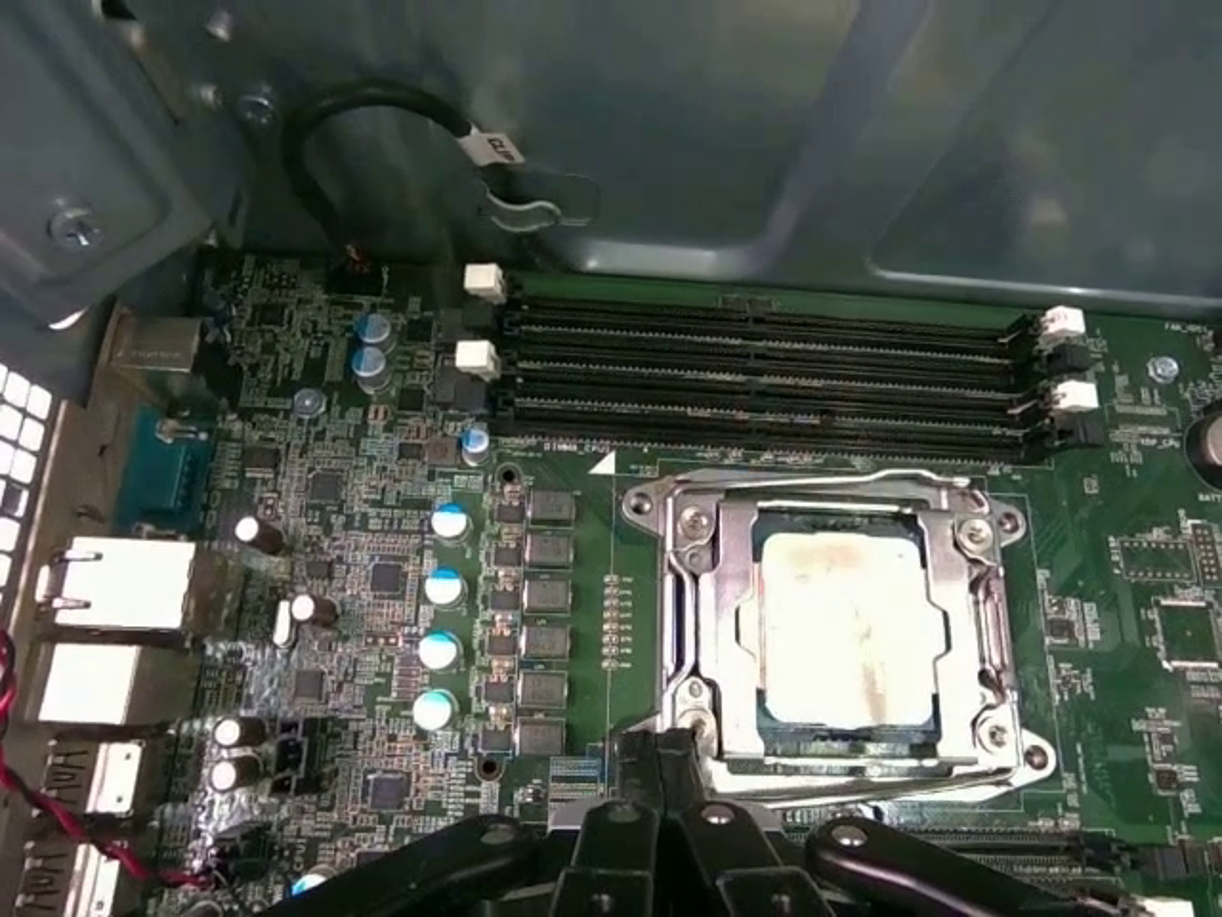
Input: width of the cpu at x=848, y=631? Use a full sentence.
Output: The physical width of the cpu at x=848, y=631 comes out to 1.8 inches.
Input: What's the camera depth reading for the cpu at x=848, y=631? Use a full sentence.
Output: The distance from the camera to the cpu at x=848, y=631 comes out to 6.9 inches.
Input: How far off is the motherboard at x=380, y=575 from whoever took this picture? Use a full sentence.
Output: From the viewpoint of this photo, the motherboard at x=380, y=575 is 6.9 inches away.
